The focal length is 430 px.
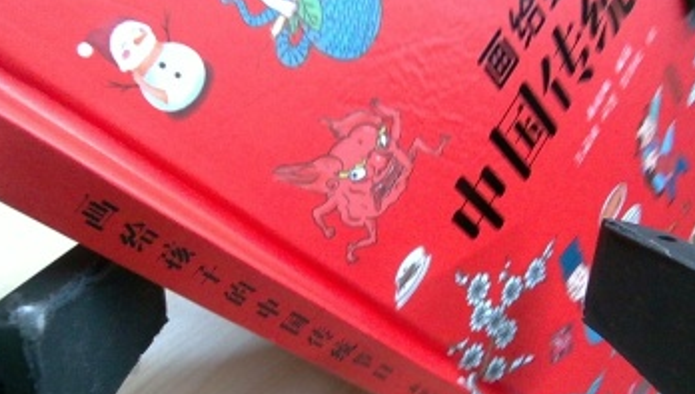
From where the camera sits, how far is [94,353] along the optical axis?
0.062 meters

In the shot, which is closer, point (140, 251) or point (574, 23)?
point (140, 251)

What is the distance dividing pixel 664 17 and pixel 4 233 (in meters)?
0.346

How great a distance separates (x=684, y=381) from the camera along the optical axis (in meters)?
0.069

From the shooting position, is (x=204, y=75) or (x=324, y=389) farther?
(x=324, y=389)

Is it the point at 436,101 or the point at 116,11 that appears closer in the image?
the point at 116,11

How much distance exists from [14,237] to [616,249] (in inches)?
12.49

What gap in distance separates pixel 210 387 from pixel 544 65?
0.673 feet

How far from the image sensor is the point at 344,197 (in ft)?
0.255

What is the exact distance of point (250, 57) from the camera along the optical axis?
2.62 inches

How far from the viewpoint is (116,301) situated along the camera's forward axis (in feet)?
0.217

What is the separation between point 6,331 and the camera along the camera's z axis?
0.049m

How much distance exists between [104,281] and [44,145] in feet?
0.071

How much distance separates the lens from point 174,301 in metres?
0.260

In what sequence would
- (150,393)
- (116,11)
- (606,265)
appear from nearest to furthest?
(116,11)
(606,265)
(150,393)

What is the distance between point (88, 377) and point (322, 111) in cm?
5.4

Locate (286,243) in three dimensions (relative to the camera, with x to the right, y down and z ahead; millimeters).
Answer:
(-10, 8, 74)

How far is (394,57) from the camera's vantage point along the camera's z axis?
0.257 feet

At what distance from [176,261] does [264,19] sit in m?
0.040

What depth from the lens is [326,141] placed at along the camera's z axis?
74 millimetres

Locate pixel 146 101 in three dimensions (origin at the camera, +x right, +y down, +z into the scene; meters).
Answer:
(-0.029, -0.014, 0.061)

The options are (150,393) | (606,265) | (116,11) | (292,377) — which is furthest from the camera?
(292,377)

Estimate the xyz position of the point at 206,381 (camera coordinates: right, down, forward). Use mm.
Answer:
(-72, 94, 217)
